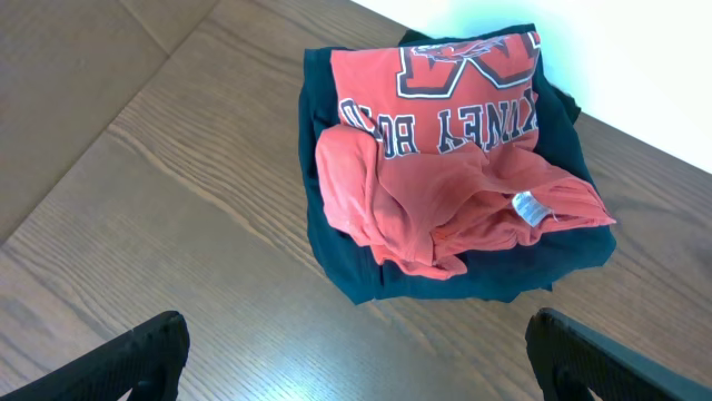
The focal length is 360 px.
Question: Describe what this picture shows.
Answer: A crumpled red garment with printed lettering lies on top of a folded dark blue one on a wooden surface, with two black gripper fingers at the bottom edge.

Question: Which sits further from the lens, the spot at pixel [184, 284] or the red shirt seen at [446, 167]?
Answer: The spot at pixel [184, 284]

Question: How far do you reckon the navy garment seen at [346, 256] is from the spot at pixel [358, 339] (mm)?
Answer: Roughly 137 millimeters

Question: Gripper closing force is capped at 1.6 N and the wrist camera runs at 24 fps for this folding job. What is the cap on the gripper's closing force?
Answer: 1.6 N

Question: Need depth of the navy garment seen at [346, 256] from the camera. Give it in mm.
Answer: Roughly 313 millimeters

Question: Report the depth value at the spot at pixel [358, 339]. Give it in mm.
Answer: Roughly 401 millimeters

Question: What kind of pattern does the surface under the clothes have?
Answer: It has a brown wood-grain pattern.

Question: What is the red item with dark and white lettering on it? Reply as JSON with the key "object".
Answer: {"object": "shirt"}

